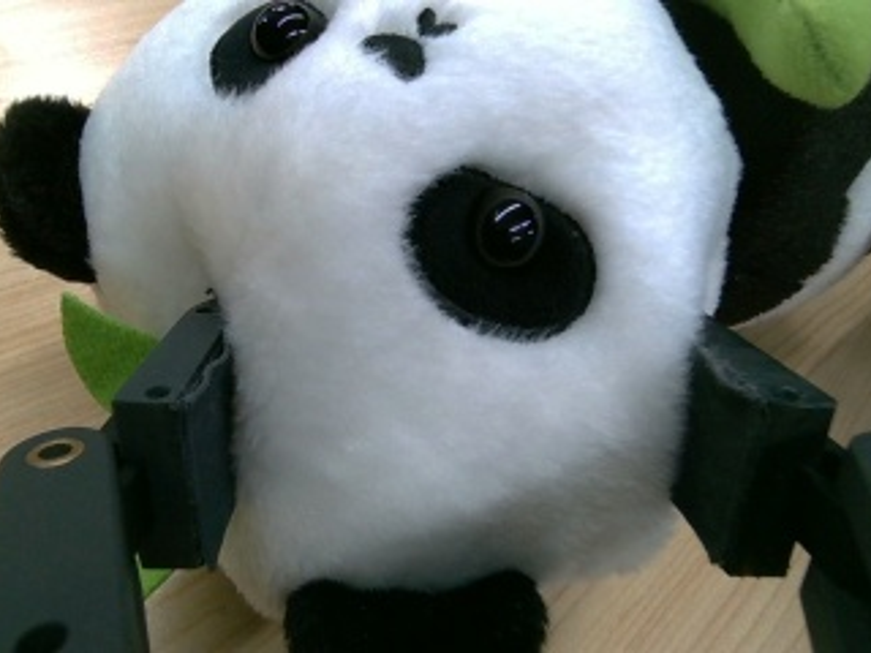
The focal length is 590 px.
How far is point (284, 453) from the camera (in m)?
0.080
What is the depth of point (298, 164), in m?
0.084
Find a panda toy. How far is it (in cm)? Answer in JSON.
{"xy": [469, 189], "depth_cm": 7.3}
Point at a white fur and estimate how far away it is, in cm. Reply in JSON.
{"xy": [455, 453], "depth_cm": 7.3}
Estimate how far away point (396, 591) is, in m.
0.079
